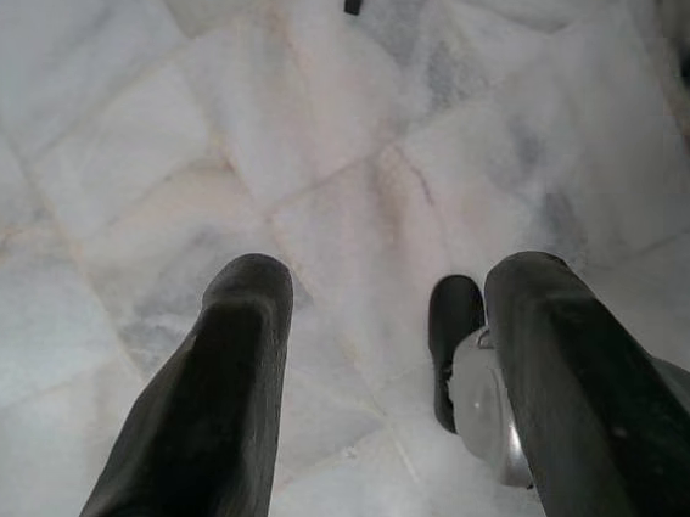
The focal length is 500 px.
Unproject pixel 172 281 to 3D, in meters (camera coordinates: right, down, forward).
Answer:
(-0.228, 0.031, 0.660)

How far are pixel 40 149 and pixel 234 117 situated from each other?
0.28 meters

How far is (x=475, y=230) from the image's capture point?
0.63m

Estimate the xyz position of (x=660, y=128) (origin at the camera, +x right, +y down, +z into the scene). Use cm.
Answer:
(40.9, -16.9, 62.7)

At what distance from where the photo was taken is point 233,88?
669 mm

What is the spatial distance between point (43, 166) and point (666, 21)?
864 mm

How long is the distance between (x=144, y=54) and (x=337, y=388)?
0.52 metres

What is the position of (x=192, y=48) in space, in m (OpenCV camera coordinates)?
(-0.208, -0.289, 0.677)

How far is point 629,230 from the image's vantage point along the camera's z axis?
0.62 m

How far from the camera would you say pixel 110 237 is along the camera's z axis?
0.67 meters

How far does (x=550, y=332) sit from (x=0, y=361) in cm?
78.5

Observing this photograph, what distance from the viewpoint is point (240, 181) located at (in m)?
0.66

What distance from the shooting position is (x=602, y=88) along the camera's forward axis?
2.082 ft

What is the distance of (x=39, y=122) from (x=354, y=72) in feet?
1.45

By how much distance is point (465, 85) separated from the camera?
64.6cm

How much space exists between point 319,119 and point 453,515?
529 millimetres

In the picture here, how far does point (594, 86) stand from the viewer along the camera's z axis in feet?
2.08

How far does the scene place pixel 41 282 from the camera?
0.68 meters
